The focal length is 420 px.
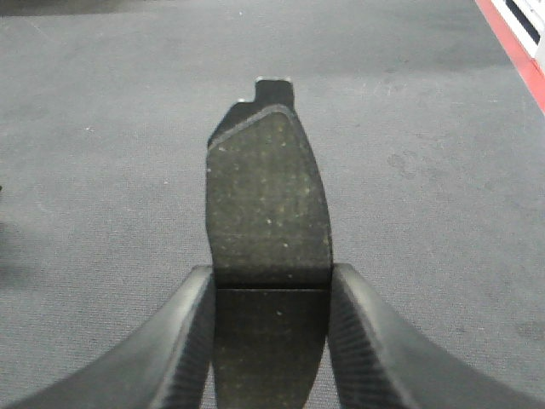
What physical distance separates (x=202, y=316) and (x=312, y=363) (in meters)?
0.042

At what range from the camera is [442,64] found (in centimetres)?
64.8

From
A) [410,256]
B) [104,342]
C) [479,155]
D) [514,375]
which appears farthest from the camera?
[479,155]

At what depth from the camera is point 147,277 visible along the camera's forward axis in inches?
15.97

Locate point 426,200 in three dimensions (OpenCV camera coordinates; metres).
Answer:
(0.164, 0.011, 0.448)

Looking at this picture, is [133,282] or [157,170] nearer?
[133,282]

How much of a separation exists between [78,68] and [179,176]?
0.378 m

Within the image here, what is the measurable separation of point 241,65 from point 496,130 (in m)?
0.398

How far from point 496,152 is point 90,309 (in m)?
0.467

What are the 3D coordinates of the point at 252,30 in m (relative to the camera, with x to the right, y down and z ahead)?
(-0.036, -0.304, 0.799)

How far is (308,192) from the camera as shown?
118 millimetres

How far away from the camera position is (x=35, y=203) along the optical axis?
0.496m

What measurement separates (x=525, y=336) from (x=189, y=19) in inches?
31.24

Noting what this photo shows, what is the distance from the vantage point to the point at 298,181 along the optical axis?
0.384 feet

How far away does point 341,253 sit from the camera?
40.6 centimetres

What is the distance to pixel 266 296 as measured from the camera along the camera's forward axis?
119 mm

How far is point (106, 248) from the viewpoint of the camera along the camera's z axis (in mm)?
436

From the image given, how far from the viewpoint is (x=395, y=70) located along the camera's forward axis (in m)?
0.647

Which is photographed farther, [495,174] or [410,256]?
[495,174]

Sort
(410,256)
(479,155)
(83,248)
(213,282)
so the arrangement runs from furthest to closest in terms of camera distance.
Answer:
(479,155) > (83,248) > (410,256) > (213,282)

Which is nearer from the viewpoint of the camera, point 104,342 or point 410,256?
point 104,342

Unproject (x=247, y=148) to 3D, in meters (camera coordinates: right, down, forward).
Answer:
(-0.007, -0.012, 0.117)

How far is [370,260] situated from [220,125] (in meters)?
0.311
